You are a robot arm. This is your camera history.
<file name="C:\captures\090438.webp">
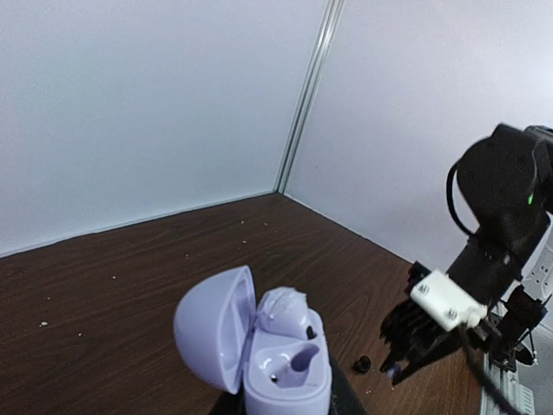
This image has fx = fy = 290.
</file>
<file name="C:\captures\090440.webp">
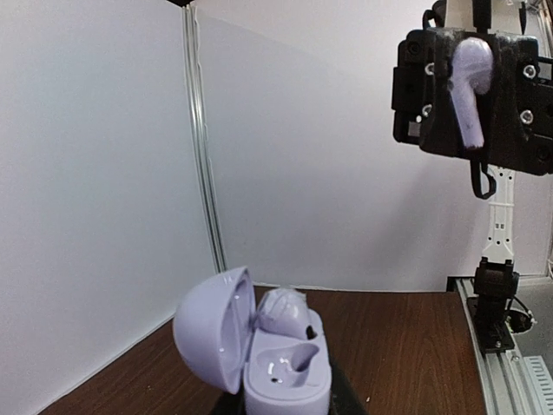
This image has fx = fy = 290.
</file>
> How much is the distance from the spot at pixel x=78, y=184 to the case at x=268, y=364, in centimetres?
roughly 62.5 cm
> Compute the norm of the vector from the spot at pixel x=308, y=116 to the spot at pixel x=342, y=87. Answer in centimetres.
roughly 12.1 cm
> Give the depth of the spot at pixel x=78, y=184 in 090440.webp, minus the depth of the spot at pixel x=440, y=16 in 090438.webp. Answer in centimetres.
-8.0 cm
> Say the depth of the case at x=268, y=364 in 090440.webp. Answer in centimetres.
roughly 6.6 cm
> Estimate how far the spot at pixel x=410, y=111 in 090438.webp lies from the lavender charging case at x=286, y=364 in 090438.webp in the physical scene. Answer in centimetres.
roughly 79.9 cm
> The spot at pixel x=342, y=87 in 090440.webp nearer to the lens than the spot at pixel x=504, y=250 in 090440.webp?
nope
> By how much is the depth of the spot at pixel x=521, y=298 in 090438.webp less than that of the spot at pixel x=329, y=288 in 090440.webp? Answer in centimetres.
41.0 cm
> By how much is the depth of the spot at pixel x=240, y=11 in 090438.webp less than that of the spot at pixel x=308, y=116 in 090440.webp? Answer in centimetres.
20.1 cm
